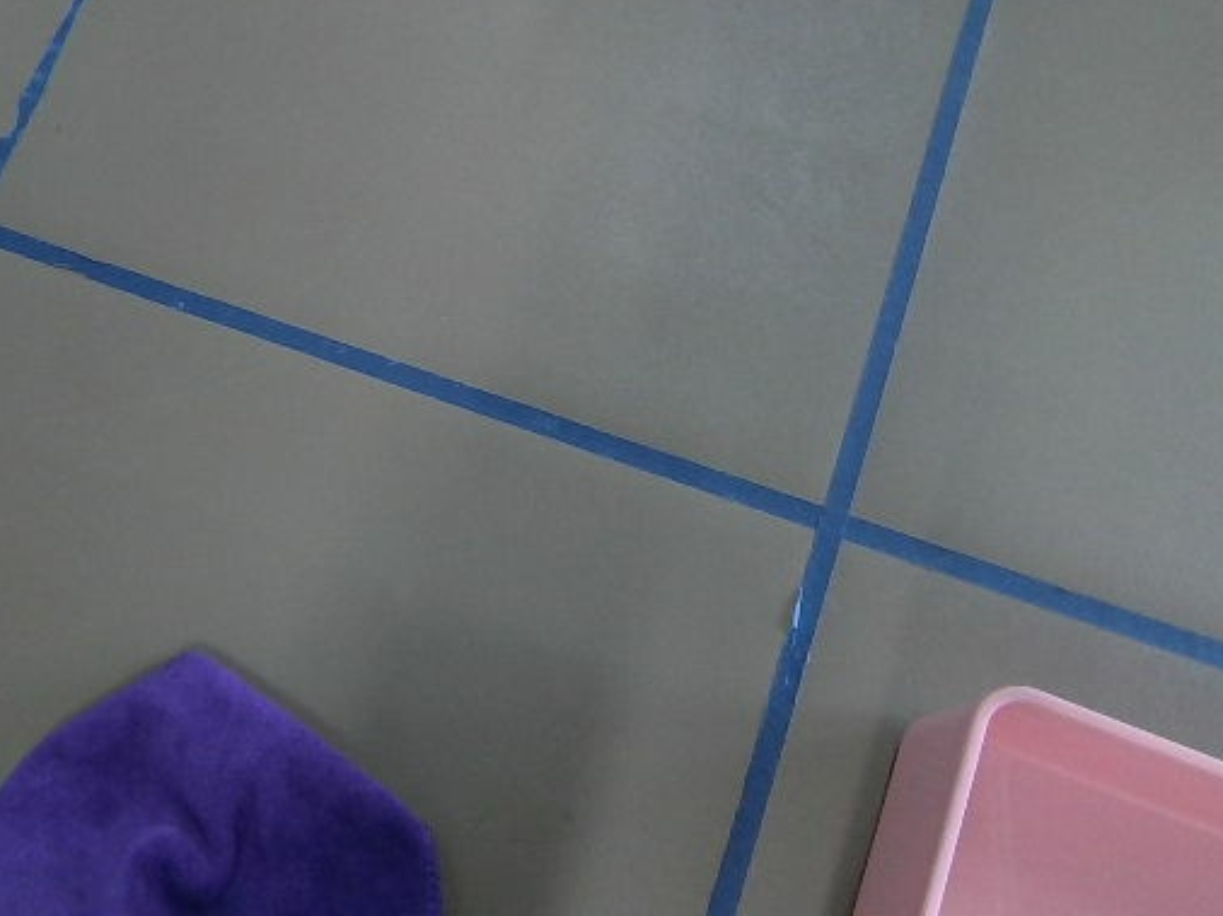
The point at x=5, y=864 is 2 cm above the table.
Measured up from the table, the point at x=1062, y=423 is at 0 cm.
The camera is 45 cm above the table.
